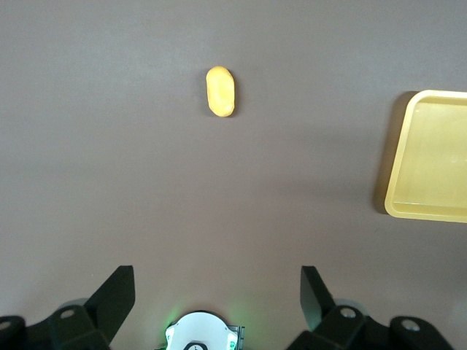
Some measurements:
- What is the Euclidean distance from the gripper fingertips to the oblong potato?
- 42.2 cm.
